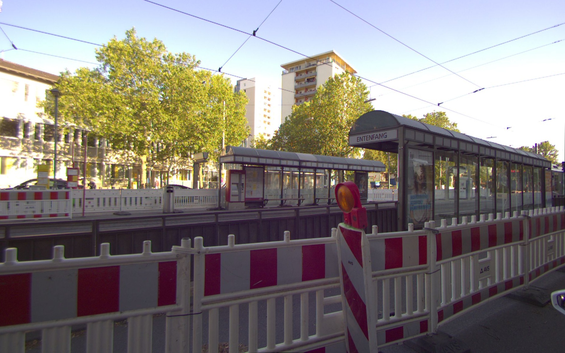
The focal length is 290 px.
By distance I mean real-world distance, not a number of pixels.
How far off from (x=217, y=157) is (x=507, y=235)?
501 inches

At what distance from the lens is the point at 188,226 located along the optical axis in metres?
9.48

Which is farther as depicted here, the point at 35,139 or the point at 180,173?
the point at 180,173

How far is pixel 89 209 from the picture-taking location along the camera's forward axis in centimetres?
1169

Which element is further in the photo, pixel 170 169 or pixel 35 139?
pixel 170 169

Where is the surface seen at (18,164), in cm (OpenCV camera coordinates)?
(-2770, -138, 3022)

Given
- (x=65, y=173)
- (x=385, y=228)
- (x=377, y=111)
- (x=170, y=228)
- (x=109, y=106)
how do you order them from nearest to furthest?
(x=385, y=228) → (x=377, y=111) → (x=170, y=228) → (x=65, y=173) → (x=109, y=106)

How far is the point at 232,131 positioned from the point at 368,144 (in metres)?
32.8

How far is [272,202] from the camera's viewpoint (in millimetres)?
16971

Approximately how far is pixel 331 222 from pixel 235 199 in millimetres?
9854

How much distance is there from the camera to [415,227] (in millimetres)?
6982

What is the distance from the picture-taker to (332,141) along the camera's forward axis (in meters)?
42.6

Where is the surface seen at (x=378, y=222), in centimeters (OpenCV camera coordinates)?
(199, 90, 616)

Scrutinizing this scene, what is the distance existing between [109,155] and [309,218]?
117 feet

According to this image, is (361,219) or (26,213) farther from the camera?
(26,213)

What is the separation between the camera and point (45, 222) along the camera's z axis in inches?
116

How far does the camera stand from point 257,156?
559 inches

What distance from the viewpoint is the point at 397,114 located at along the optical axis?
7063 mm

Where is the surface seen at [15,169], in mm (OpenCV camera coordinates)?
(-27978, -889, 30126)

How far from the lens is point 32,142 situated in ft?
102

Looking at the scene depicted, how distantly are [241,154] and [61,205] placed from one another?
23.9 feet

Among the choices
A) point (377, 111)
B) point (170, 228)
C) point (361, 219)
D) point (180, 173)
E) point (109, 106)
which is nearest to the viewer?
point (361, 219)

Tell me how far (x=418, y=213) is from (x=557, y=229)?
100 inches
